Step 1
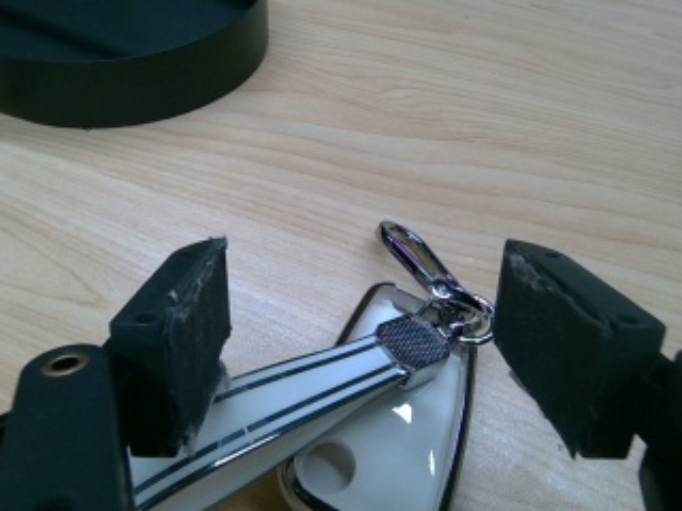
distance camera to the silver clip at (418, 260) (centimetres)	16
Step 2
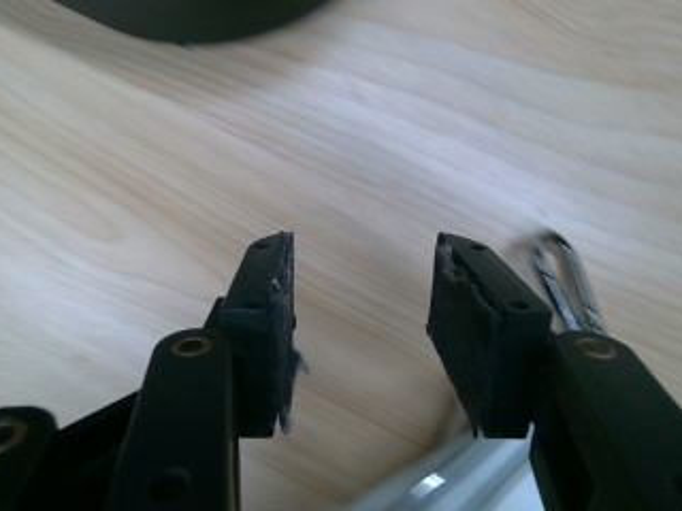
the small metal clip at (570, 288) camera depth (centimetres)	16
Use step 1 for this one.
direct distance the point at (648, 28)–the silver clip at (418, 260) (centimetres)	26
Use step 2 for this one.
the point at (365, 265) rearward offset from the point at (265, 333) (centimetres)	8
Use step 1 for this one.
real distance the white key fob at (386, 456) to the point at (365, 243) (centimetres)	8
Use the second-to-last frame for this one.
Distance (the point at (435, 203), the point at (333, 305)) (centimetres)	6
